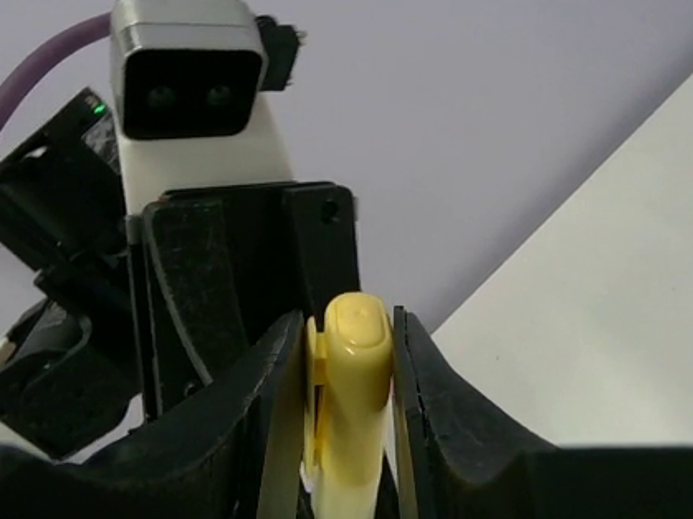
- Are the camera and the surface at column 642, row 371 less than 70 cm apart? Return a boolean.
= True
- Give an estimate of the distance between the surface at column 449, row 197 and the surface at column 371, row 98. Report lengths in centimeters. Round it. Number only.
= 13
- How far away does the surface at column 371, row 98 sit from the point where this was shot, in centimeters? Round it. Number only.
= 59
